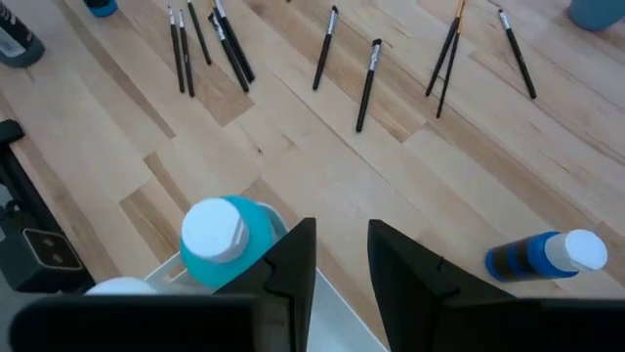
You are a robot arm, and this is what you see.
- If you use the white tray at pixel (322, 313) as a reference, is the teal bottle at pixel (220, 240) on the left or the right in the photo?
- Left.
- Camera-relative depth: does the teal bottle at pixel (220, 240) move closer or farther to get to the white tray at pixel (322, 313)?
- Farther.
